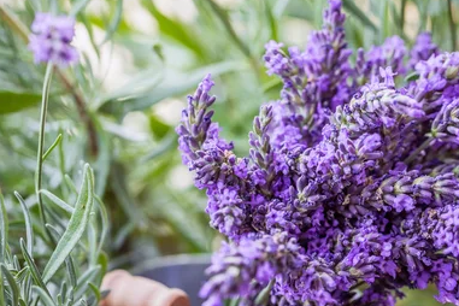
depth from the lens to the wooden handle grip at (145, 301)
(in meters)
0.349
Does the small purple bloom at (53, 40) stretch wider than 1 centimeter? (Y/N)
Y
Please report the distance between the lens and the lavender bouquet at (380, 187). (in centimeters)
28.2
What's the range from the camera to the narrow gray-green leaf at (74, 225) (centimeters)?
29.6
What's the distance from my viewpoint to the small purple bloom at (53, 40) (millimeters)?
275
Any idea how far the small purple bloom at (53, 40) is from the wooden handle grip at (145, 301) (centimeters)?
13.2
